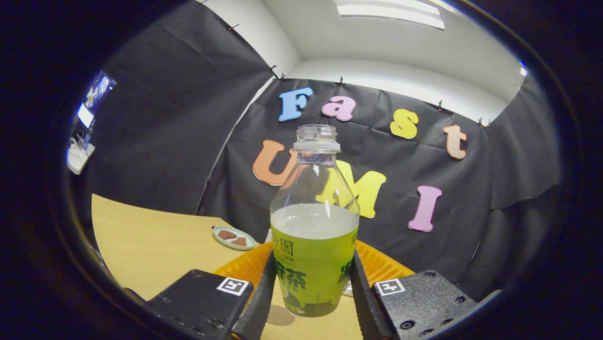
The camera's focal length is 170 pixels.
**What's the distance from my viewpoint to the small pale plate at [234, 238]?**
About 66.6 centimetres

**How far are the small pale plate at [234, 238] and the surface at [411, 197] from each other?**
About 90.5 centimetres

**Camera distance of the orange ridged tray at [381, 266]?**
About 8.4 centimetres

**distance the orange ridged tray at [381, 266] and the surface at [207, 70]**
About 133.3 centimetres

**Quick one: depth of the surface at [207, 70]?**
About 79.7 centimetres

**Please report the distance between the lens and the surface at [320, 272].**
About 8.9 centimetres

**I need to know: is the surface at [387, 268] nearer the camera than the surface at [229, 115] is? Write 1 for yes and 0 for no.**
1

